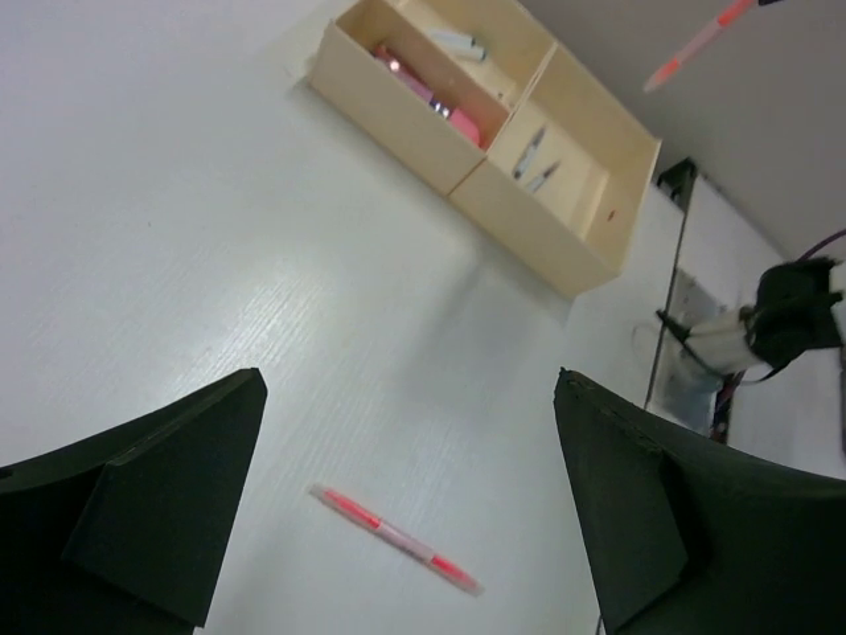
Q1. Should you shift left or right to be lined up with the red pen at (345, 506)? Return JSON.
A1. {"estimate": "left"}

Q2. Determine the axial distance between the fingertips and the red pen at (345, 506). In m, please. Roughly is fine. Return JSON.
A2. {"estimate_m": 0.05}

